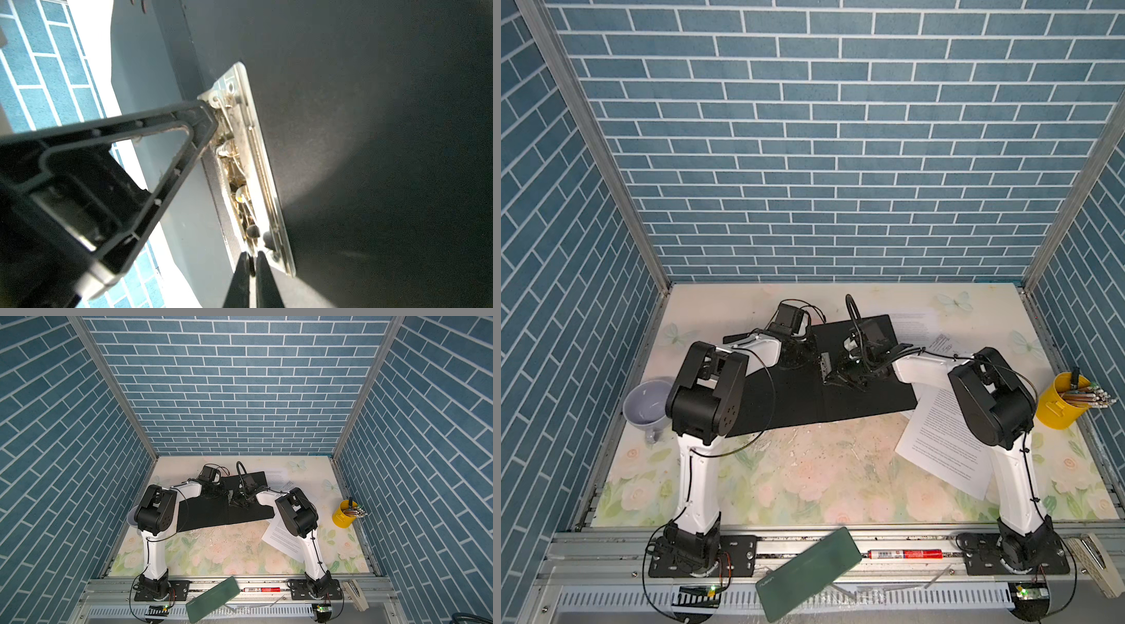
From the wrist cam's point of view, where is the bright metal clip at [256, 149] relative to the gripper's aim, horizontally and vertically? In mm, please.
4 mm right, 55 mm up
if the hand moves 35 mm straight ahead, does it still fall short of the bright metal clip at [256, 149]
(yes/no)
No
